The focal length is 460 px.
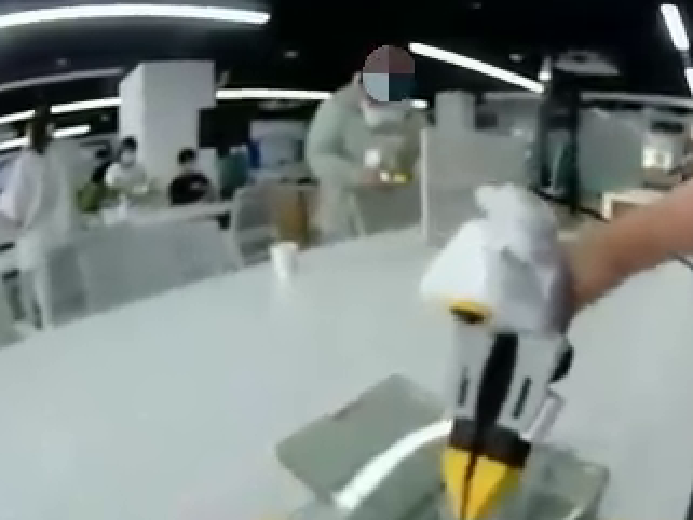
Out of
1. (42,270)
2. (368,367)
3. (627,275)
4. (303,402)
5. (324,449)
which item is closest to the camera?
(627,275)

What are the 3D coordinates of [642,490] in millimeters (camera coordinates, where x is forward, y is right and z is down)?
(322, 272, 210)

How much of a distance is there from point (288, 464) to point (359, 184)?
1.455 meters

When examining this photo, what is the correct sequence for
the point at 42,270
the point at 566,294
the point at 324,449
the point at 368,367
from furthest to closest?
the point at 42,270 > the point at 368,367 > the point at 324,449 > the point at 566,294

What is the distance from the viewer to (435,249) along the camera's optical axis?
1.422 meters

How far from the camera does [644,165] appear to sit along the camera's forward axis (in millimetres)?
4263

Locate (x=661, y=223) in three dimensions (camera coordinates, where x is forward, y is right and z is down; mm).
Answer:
(257, 208, -33)

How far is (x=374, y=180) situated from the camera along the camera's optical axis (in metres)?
1.717

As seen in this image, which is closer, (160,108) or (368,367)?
(368,367)

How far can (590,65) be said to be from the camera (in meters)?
4.271

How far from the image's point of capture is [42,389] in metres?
0.652

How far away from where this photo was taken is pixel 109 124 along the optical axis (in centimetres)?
500.5

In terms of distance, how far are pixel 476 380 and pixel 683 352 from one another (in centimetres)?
56.1

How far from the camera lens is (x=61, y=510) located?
1.202 ft

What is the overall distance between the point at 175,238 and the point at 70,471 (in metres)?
0.884

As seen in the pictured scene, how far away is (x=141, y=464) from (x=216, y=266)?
90.9 centimetres

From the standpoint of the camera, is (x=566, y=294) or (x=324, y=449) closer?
(x=566, y=294)

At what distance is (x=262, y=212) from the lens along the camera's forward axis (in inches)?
123.91

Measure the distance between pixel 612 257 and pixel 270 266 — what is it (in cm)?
116.6

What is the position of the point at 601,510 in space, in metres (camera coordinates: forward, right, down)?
(0.312, 0.219, 0.216)

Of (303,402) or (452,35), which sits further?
(452,35)

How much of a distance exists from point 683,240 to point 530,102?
544.9 centimetres

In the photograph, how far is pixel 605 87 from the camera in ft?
14.105
